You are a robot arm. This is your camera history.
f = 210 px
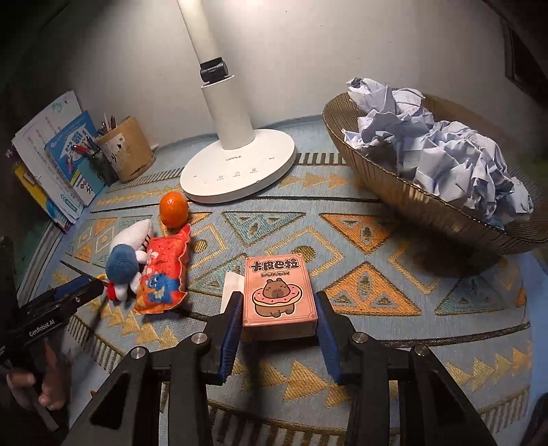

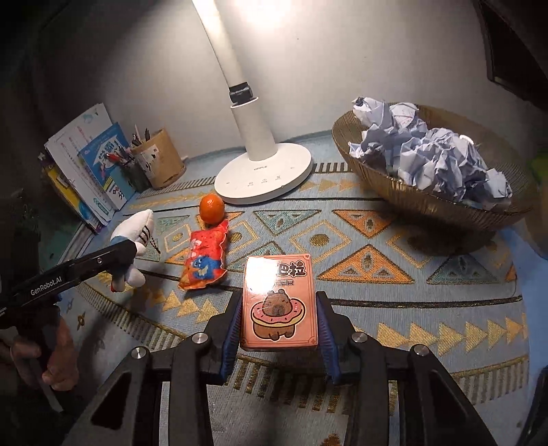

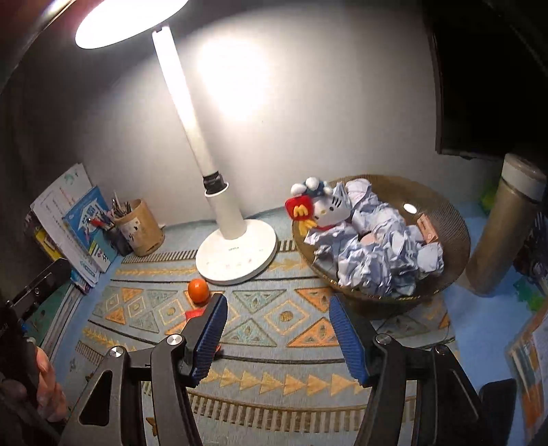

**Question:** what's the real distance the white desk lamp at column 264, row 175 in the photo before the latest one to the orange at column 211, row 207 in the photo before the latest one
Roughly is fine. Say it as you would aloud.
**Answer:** ninety-one millimetres

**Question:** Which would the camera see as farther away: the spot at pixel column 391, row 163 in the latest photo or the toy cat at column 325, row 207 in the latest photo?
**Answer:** the spot at pixel column 391, row 163 in the latest photo

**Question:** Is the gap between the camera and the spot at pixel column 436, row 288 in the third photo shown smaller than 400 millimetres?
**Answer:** yes

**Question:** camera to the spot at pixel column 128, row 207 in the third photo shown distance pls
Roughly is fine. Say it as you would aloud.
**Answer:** three hundred eighty-nine millimetres

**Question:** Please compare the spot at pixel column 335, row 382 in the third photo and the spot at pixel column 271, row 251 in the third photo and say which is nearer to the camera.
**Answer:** the spot at pixel column 335, row 382 in the third photo

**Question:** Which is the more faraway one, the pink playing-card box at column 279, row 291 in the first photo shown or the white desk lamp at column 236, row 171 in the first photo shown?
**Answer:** the white desk lamp

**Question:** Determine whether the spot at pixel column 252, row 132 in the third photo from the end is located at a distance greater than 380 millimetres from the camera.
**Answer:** no

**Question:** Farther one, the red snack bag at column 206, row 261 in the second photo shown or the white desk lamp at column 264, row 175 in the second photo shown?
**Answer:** the white desk lamp

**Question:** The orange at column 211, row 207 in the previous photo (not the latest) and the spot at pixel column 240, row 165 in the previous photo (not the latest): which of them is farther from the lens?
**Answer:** the spot at pixel column 240, row 165 in the previous photo (not the latest)

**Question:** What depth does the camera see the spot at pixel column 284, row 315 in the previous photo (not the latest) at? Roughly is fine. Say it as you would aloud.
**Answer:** one hundred four millimetres

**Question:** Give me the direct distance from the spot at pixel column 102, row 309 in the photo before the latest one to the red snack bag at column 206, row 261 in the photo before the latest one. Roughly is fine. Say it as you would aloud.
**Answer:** two hundred eighteen millimetres

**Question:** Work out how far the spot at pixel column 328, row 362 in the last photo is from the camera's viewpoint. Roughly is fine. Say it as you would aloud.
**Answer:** two hundred seventeen millimetres

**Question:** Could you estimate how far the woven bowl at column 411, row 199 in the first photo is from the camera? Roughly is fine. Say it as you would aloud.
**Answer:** one hundred millimetres

